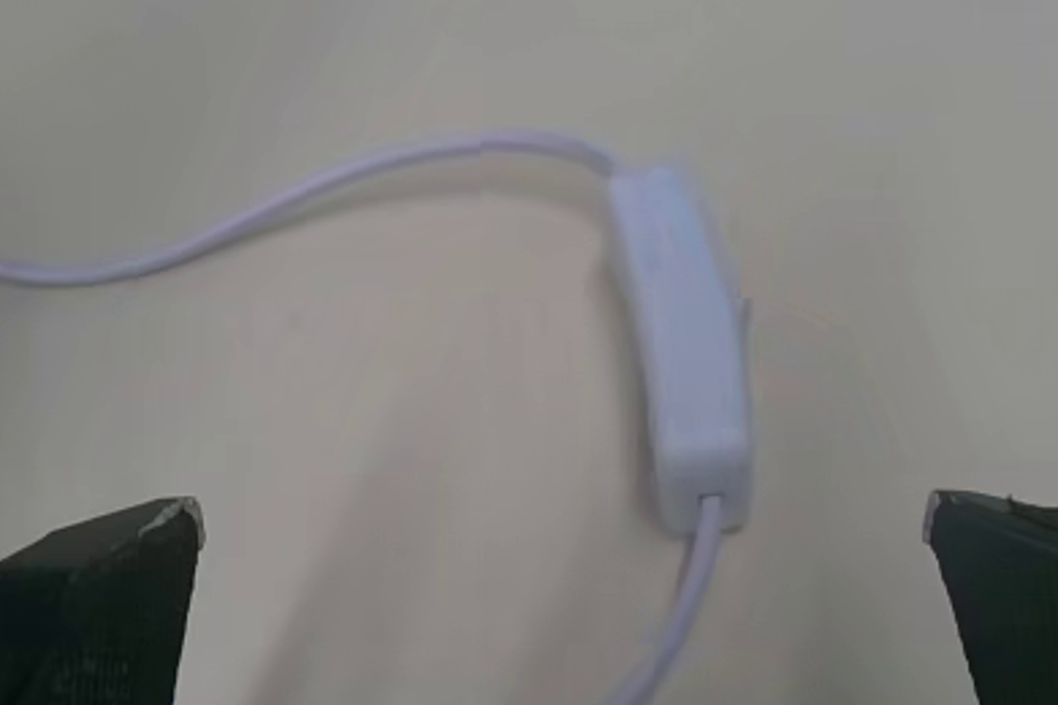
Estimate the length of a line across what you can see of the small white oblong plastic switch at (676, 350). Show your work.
Actual size ≈ 1.6 cm
Edges: (638, 357), (742, 338)
Apparent size = √((742 - 638)² + (357 - 338)²) = 106 px
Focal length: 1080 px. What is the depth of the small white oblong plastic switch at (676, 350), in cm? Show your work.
Distance = focal length · actual size / apparent size = 1080 · 1.6 / 106 = 16.3 cm
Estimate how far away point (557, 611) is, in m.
0.167
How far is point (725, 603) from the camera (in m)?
0.162
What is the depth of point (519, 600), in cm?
16.9
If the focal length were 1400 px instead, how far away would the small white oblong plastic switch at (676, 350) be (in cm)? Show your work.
Distance = focal length · actual size / apparent size = 1400 · 1.6 / 106 = 21.1 cm
